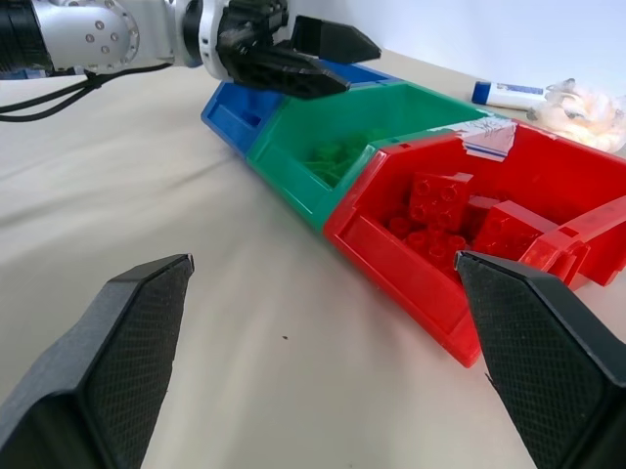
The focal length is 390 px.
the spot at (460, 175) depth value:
9.2 in
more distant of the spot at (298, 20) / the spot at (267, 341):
the spot at (298, 20)
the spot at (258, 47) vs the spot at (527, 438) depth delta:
7.5 in
